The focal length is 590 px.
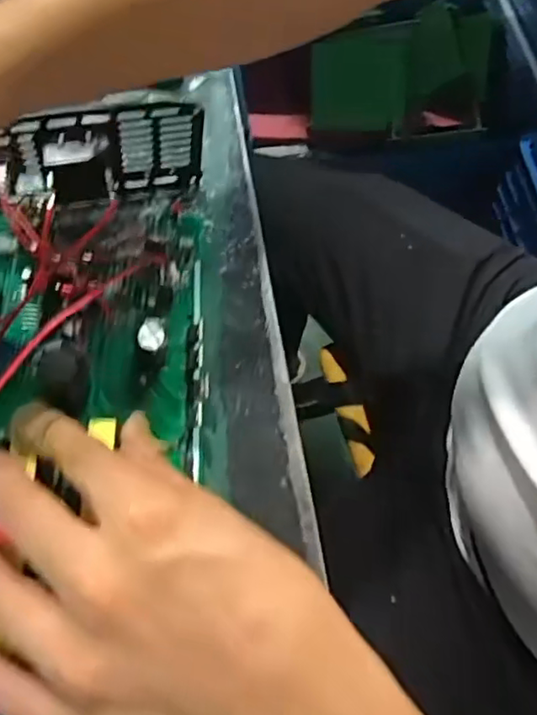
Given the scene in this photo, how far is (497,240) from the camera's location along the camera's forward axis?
57.0 cm

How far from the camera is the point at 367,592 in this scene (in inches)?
19.43

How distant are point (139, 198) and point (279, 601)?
0.755 feet

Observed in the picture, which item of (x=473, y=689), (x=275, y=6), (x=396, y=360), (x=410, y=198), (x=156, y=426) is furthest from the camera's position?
(x=410, y=198)

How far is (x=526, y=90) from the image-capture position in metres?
1.071

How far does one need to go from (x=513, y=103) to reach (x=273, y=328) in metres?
1.003

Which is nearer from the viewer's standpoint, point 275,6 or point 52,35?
point 52,35

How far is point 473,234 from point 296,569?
1.430 feet

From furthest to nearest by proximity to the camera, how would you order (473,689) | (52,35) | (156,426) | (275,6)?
(473,689)
(156,426)
(275,6)
(52,35)

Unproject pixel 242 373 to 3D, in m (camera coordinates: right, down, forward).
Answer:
(-0.015, 0.006, 0.331)

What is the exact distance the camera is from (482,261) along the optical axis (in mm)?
548

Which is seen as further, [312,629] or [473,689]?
[473,689]

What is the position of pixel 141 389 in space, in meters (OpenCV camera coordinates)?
(-0.066, 0.014, 0.308)

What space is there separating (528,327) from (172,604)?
0.938ft

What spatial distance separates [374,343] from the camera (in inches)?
21.63

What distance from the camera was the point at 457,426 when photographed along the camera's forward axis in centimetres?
44.5

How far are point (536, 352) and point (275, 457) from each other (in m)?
0.170

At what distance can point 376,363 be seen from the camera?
54.2 centimetres

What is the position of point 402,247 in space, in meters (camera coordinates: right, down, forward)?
(0.124, -0.107, 0.564)

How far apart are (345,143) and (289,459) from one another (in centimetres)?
85.1

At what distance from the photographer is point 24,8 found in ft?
0.602

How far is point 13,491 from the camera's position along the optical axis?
22.8cm

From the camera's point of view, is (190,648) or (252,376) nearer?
(190,648)
